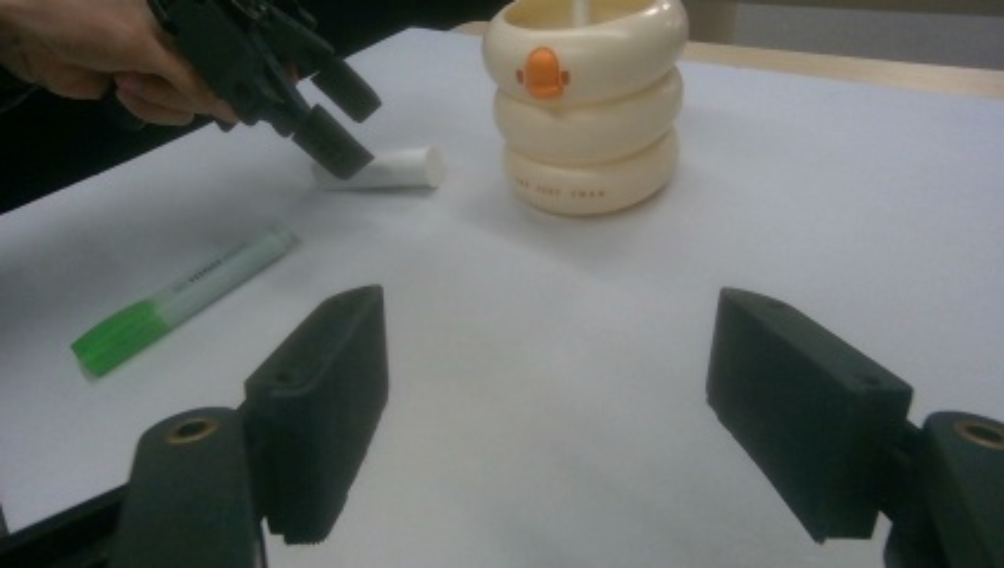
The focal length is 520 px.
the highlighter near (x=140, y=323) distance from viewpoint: 27 cm
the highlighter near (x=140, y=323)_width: 2 cm
